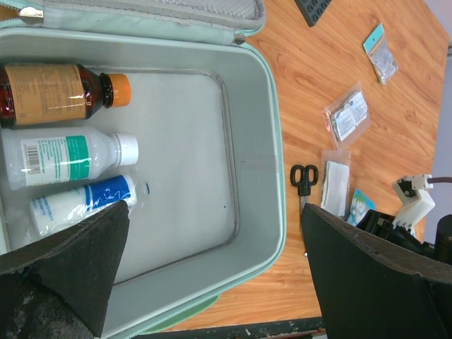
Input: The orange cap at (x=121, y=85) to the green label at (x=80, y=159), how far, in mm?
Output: 72 mm or so.
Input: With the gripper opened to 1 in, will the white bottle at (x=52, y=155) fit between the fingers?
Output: No
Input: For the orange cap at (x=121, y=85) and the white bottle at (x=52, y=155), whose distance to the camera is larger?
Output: The orange cap, I'd say.
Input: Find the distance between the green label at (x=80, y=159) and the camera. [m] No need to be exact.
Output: Around 0.23 m.
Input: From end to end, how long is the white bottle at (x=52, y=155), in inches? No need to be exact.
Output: Estimated 4 in.
